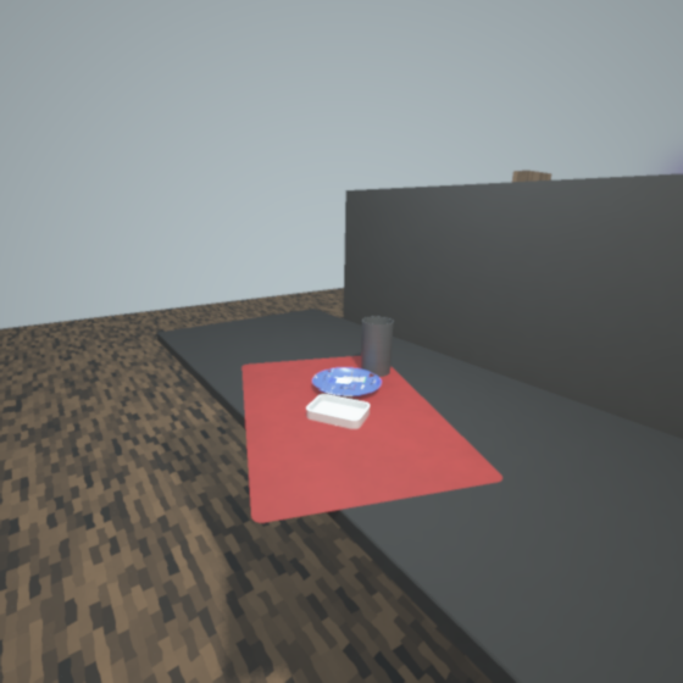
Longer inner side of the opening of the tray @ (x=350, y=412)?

10.0 cm.

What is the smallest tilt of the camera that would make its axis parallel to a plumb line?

72 degrees.

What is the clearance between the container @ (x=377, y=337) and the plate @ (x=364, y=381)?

1.0 cm.

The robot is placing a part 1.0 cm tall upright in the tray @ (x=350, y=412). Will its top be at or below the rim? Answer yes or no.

Yes.

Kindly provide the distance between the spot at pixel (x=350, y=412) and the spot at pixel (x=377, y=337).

21.5 cm.

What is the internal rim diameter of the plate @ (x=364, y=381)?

14.8 cm.

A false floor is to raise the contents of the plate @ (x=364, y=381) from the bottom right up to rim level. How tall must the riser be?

1.3 cm.

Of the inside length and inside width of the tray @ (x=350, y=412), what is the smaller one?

6.9 cm.

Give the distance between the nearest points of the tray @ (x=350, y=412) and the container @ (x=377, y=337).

16.4 cm.

